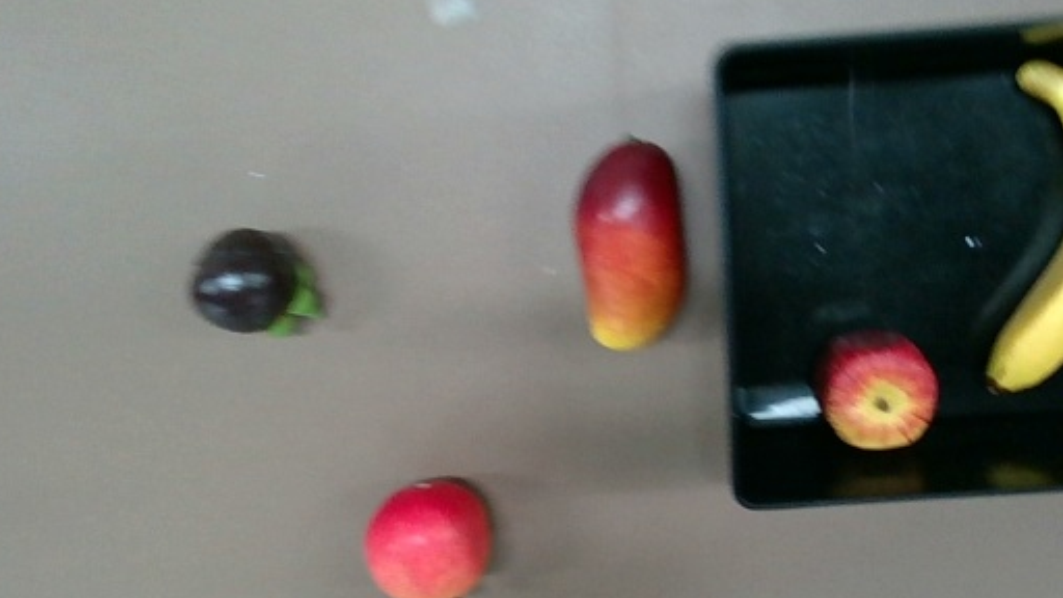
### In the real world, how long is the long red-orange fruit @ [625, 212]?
11.6 cm

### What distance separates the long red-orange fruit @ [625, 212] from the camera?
43.7 cm

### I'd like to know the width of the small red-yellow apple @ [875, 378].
6.7 cm

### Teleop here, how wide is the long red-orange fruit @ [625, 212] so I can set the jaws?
5.9 cm

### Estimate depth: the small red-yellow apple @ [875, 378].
45.5 cm

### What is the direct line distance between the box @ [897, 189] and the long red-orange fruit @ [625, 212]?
17.3 cm

